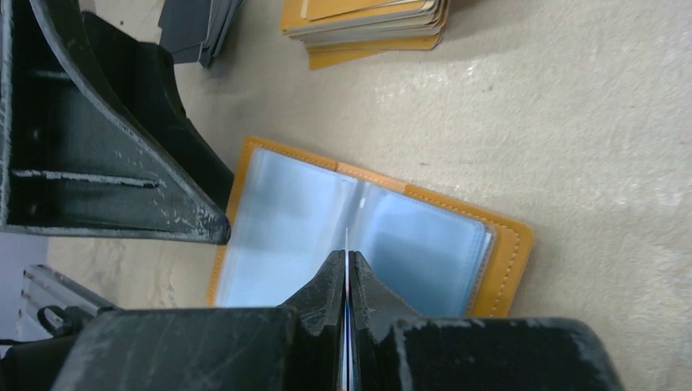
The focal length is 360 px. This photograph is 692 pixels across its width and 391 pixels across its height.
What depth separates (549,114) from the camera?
0.434 feet

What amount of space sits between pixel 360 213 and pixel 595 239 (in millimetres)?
91

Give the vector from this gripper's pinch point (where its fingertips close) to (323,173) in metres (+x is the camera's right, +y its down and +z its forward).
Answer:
(-0.012, -0.039, 0.026)

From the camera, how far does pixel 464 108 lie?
0.499 feet

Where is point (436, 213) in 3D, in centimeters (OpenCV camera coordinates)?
(3.3, 0.5, 14.0)

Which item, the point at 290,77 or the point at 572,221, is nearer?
the point at 572,221

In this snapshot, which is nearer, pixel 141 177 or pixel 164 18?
pixel 141 177

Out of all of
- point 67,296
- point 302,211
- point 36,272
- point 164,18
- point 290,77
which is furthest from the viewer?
point 36,272

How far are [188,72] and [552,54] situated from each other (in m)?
0.274

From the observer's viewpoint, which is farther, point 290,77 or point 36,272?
point 36,272

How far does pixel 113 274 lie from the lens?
13.92 inches

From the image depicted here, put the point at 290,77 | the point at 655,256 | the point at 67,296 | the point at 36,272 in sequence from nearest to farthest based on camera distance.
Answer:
the point at 655,256 < the point at 290,77 < the point at 67,296 < the point at 36,272

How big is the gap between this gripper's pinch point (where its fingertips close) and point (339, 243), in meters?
0.022

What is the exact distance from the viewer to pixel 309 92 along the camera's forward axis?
0.208 m

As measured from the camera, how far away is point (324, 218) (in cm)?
17.3

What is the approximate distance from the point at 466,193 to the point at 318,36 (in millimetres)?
111

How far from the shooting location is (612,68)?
0.400 ft

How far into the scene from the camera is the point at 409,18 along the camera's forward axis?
0.147 metres

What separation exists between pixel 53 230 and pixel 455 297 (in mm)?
159

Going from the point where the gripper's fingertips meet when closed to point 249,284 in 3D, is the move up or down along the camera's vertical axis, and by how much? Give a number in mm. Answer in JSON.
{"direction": "down", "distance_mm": 20}

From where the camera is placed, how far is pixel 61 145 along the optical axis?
5.63 inches

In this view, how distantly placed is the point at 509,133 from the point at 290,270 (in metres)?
0.120

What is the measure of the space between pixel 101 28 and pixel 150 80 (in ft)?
0.107

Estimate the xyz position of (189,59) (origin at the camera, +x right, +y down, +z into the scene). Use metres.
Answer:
(-0.108, -0.093, 0.233)

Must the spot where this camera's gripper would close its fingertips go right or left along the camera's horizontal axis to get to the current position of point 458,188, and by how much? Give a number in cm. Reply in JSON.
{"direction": "right", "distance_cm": 4.7}

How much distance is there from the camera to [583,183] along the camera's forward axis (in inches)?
4.89

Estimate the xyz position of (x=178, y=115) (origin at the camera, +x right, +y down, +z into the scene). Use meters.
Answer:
(-0.101, -0.049, 0.204)
